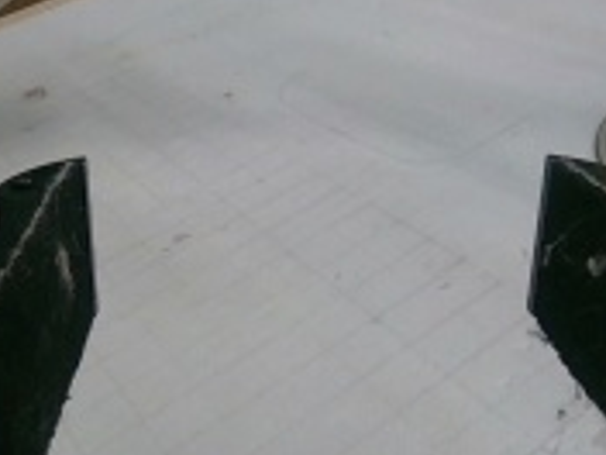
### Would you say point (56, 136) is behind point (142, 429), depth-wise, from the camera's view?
Yes.

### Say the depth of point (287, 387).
About 27.8 cm.

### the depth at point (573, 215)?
About 9.8 cm.

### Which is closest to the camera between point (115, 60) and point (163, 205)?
Point (163, 205).

